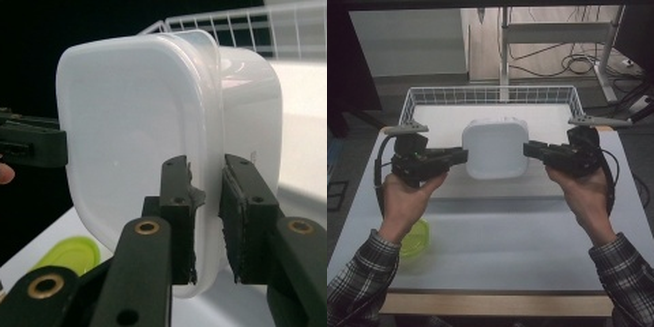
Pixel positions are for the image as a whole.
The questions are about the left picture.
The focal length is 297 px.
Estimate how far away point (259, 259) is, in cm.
8.0
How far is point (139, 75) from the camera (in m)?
0.139
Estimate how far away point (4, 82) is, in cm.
101.3
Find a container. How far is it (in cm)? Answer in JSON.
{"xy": [164, 115], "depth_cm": 13.3}
